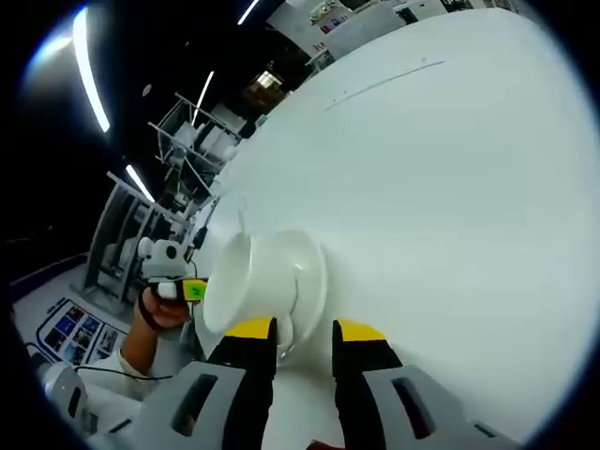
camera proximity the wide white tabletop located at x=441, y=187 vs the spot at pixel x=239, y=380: the spot at pixel x=239, y=380
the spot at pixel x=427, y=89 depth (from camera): 18.6 centimeters
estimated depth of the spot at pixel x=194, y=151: 223.2 centimeters
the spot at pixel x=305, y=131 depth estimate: 43.3 centimeters
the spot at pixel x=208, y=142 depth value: 232.8 centimeters
